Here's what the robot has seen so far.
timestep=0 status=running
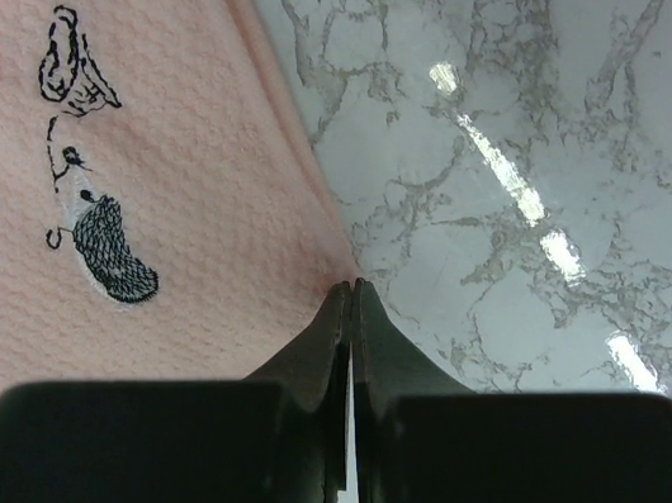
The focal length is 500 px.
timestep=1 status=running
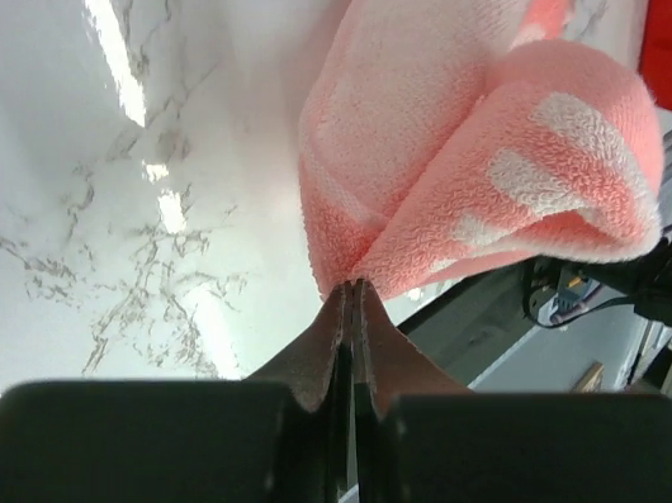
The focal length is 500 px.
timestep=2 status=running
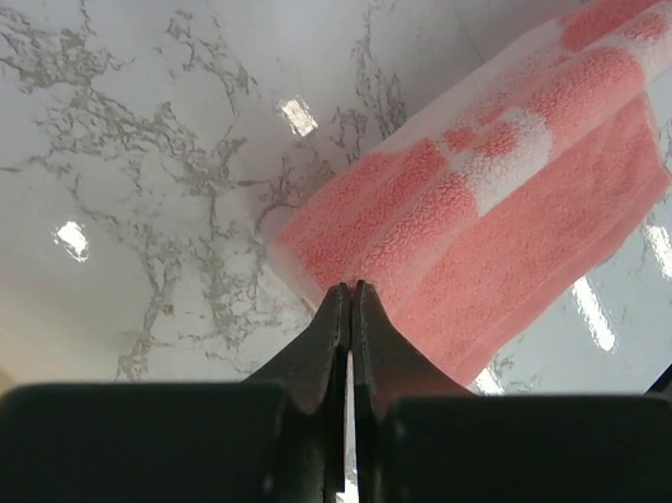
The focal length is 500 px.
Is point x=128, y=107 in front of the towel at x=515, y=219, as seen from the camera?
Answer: Yes.
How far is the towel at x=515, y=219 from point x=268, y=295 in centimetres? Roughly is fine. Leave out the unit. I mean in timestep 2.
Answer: 15
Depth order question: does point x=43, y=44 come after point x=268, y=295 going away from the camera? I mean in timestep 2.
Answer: No.
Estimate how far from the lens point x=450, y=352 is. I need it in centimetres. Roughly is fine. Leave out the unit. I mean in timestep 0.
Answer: 16
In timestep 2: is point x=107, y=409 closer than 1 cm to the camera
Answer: No.
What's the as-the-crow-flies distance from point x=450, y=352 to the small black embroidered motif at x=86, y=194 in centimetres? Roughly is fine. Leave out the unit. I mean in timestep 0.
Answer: 12
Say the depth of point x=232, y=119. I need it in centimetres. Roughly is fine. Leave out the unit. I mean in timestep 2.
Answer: 22
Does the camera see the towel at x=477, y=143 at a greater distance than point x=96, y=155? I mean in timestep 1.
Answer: No.
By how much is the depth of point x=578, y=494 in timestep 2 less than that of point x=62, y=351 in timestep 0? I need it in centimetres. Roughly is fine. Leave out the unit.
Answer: 13
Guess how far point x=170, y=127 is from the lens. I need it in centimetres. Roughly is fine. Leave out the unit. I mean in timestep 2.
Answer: 21
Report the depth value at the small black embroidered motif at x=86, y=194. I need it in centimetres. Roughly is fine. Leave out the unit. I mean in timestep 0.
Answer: 14
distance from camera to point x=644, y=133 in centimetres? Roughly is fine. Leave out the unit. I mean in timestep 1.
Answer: 12
